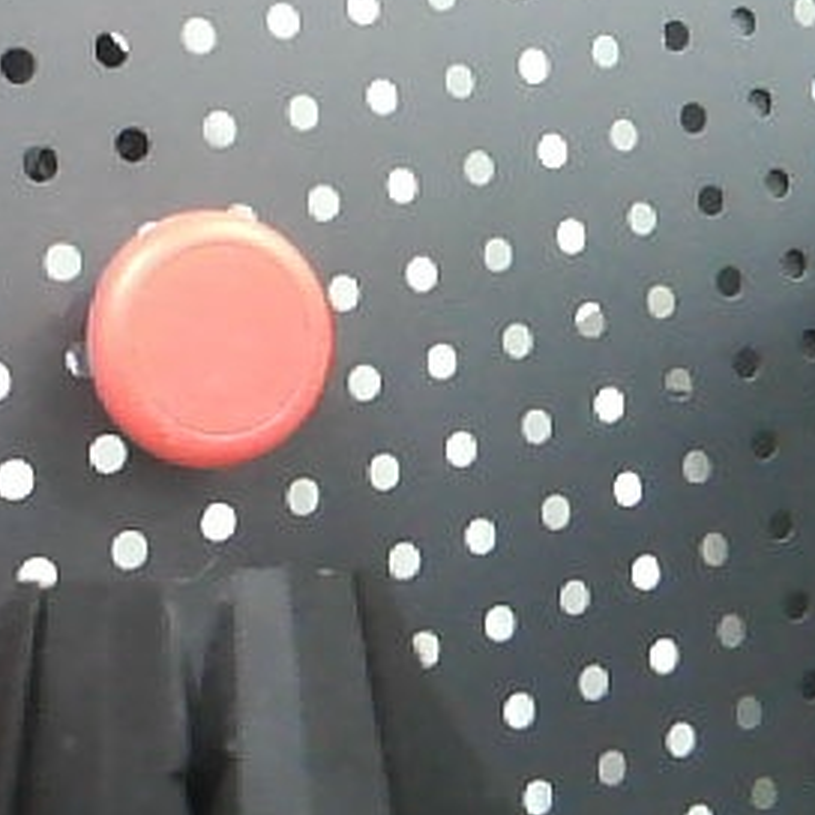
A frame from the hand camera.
**The smaller red button @ (211, 340) less wide than 0.8 in?
(A) No
(B) Yes**
A

**Checking: how far is the smaller red button @ (211, 340) from my camera right now?
(A) 15 in
(B) 5 in
(C) 9 in**
C

